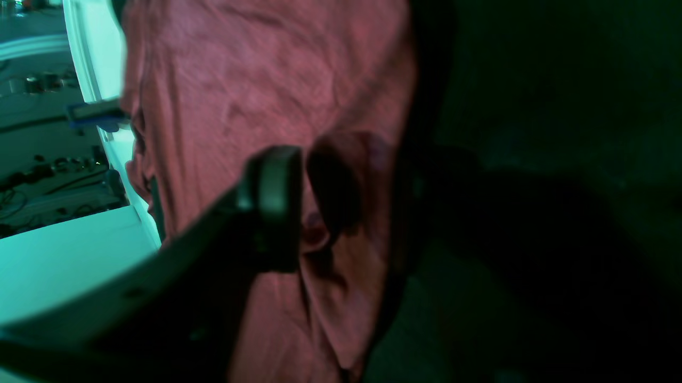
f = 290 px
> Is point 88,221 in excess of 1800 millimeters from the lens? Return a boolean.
False
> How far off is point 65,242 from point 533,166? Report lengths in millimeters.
Best guess: 1231 millimeters.
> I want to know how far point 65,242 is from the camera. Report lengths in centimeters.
89.3 centimeters, roughly.
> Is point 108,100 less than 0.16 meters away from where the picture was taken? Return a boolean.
False
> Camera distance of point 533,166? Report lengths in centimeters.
Maybe 8.1 centimeters.
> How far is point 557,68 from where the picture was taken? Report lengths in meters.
I'd say 0.066 meters.
